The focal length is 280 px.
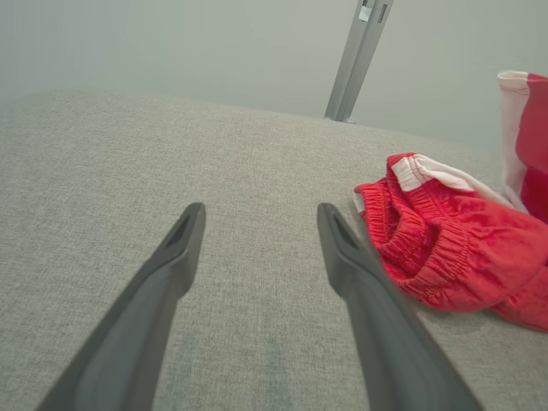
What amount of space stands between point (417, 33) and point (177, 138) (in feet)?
1.987

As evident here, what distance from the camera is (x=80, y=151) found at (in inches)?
9.86

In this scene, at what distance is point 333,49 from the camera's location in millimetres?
621

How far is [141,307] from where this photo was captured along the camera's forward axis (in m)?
0.065

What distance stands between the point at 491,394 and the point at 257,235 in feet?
0.547

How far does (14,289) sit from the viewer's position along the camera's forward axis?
0.152m

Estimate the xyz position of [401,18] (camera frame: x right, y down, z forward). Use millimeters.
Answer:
(271, -399, 589)

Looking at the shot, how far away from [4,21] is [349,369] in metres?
0.922

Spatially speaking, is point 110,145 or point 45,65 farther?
point 45,65

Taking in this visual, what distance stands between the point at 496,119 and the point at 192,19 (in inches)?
31.04

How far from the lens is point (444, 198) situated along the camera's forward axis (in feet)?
0.635

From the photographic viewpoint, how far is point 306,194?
0.836 ft

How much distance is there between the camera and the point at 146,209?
0.211 meters

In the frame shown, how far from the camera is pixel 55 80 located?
0.646m

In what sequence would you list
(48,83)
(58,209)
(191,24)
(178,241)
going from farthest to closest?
(48,83)
(191,24)
(58,209)
(178,241)

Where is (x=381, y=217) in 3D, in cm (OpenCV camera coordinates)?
(7.9, 0.9, 21.3)

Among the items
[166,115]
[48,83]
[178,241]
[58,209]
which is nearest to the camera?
[178,241]

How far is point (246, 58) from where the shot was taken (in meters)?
0.627

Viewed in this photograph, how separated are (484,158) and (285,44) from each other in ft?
1.483

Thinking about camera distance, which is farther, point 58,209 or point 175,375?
point 58,209

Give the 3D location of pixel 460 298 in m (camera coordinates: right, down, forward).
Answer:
(0.106, 0.053, 0.166)

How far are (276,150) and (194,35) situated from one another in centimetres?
46.6

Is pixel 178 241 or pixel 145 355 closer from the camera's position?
pixel 145 355
